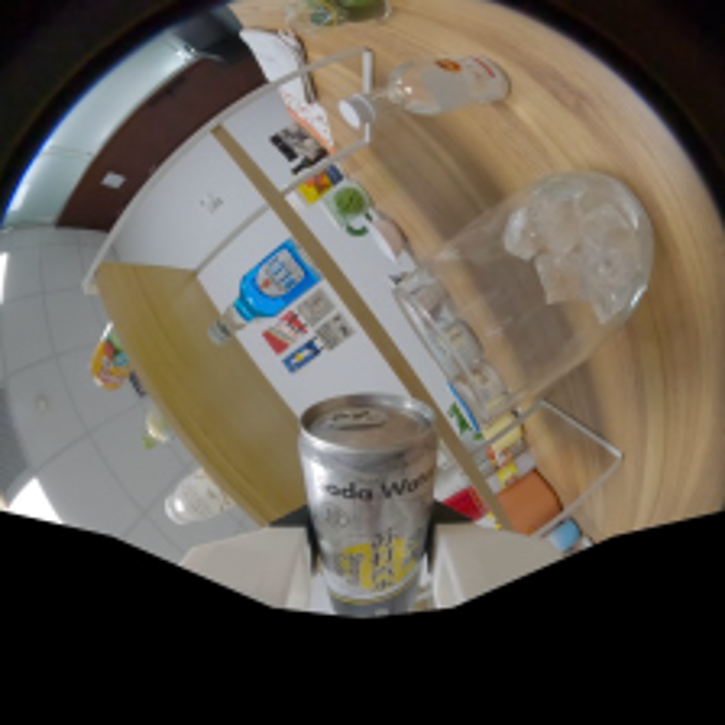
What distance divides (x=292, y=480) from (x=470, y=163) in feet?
1.165

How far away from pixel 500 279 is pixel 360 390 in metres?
2.051

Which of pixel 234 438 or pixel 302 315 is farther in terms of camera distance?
pixel 302 315

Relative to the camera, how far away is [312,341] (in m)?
2.032

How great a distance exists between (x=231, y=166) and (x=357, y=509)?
260.7 cm

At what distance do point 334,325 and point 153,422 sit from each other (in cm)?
182.7

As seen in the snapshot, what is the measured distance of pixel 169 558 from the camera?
99.8 cm

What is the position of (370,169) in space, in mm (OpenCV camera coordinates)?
(14, -337, 405)

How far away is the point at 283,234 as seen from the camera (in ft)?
6.119

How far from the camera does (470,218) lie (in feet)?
0.846

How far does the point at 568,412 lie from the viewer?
1.017ft

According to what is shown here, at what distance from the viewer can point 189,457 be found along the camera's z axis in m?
1.742

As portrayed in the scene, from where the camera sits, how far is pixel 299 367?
2.077 meters

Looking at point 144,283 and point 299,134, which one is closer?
point 144,283

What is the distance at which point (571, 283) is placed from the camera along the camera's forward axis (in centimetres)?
6.6

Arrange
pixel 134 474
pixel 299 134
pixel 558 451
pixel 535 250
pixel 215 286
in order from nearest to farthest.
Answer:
pixel 535 250 → pixel 558 451 → pixel 299 134 → pixel 134 474 → pixel 215 286

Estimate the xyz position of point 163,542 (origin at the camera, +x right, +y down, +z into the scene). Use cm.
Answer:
(-114.8, 102.5, 104.9)

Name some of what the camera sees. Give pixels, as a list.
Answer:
- clear bottle [435,85]
- silver soda water can [370,487]
- clear glass [551,276]
- clear acrylic stand [367,95]
- wooden table [648,406]
